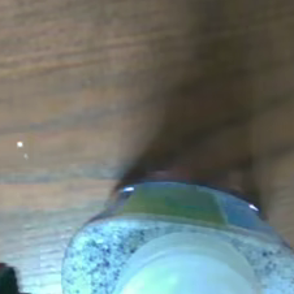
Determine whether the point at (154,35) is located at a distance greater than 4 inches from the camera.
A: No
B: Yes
B
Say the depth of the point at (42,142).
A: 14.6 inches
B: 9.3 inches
B
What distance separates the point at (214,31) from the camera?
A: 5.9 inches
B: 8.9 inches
B
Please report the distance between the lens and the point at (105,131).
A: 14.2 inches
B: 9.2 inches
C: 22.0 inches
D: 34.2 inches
B
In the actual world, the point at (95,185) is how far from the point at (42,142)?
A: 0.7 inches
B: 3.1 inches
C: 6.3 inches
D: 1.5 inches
D
